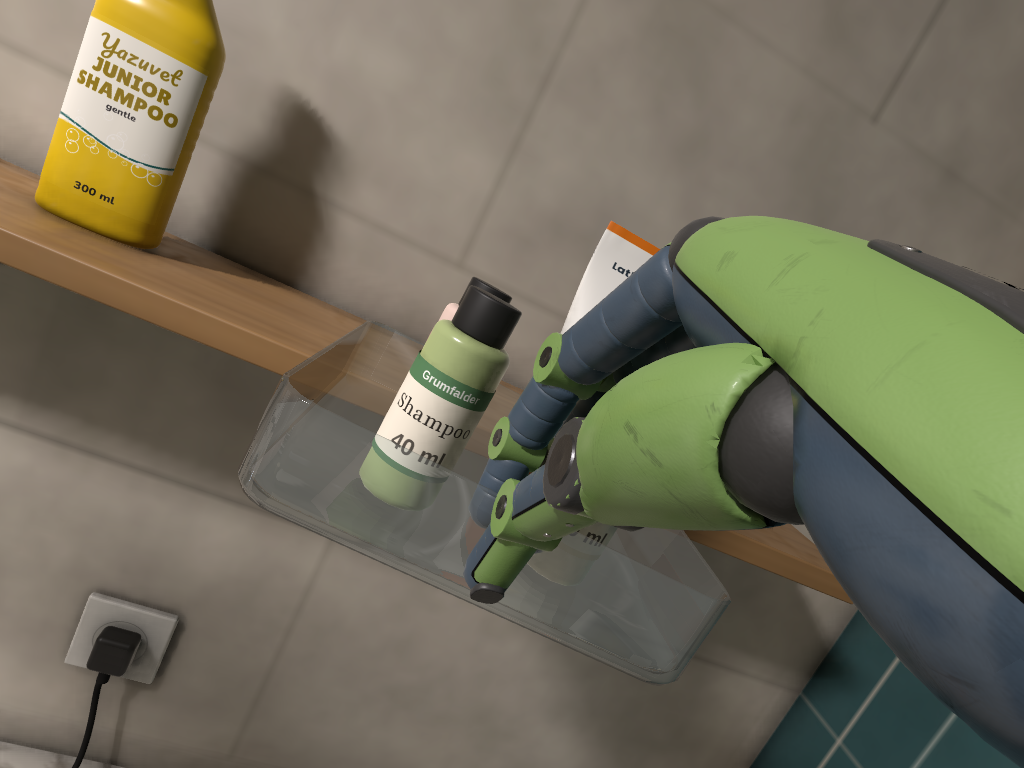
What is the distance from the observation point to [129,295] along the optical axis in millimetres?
346

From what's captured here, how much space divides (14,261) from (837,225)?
2.193 ft

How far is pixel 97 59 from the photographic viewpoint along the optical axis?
0.37 meters

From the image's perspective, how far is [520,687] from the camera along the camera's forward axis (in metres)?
0.70

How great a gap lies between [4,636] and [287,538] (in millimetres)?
287

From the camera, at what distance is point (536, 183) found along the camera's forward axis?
0.54m

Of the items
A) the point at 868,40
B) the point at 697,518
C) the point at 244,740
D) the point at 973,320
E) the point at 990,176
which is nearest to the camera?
the point at 973,320

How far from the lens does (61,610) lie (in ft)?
1.91

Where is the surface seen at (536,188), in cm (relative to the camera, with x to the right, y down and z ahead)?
(2.2, -17.9, 54.0)

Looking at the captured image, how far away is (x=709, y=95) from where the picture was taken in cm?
54.1

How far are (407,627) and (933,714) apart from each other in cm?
56.4

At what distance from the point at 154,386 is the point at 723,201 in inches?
22.02

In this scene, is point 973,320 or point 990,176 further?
point 990,176

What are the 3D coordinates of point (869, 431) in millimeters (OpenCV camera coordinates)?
(37, 5, 61)

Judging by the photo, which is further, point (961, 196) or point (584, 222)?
point (961, 196)

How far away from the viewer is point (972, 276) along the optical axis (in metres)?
0.07

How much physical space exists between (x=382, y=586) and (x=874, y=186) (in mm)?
650

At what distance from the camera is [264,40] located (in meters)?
0.47

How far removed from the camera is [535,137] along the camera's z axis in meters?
0.53

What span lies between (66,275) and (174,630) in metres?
0.42

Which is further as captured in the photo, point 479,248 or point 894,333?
point 479,248

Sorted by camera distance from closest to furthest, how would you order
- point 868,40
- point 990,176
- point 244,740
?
point 868,40 → point 990,176 → point 244,740

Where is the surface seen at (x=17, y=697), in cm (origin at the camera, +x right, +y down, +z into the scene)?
(-50.3, 31.9, 60.1)
